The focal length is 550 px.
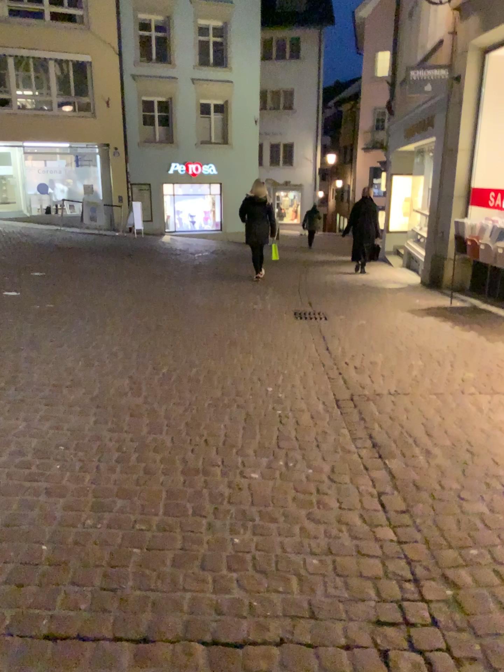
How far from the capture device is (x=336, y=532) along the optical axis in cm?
220

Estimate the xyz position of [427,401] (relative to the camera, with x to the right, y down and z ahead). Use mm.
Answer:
(1129, 466, 3527)

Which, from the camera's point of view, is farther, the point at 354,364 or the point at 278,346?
the point at 278,346

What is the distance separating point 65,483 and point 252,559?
94 cm

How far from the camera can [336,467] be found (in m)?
2.72

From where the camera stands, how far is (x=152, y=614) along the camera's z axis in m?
1.73

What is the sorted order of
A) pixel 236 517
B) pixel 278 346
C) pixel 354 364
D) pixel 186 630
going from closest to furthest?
pixel 186 630 → pixel 236 517 → pixel 354 364 → pixel 278 346

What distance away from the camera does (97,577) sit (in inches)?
73.6

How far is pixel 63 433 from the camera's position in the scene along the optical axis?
9.58ft

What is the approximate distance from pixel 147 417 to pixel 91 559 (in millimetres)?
1243

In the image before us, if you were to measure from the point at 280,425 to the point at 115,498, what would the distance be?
3.67ft

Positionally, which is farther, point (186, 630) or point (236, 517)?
point (236, 517)

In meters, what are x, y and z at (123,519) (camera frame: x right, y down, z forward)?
(-0.51, 0.76, 2.20)

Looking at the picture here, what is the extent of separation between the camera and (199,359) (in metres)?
4.26

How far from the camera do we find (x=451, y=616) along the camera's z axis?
5.87 feet

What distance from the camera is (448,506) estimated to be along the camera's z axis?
2.40 metres

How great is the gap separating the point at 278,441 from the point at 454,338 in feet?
8.71

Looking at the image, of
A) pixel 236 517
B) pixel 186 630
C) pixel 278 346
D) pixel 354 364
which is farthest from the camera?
pixel 278 346

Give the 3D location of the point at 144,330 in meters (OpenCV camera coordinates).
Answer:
(-0.96, 0.02, 4.97)

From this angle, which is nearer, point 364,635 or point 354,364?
point 364,635

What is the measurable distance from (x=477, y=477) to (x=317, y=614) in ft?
4.03

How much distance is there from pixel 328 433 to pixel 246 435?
1.51 feet

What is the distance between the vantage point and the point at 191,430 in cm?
303
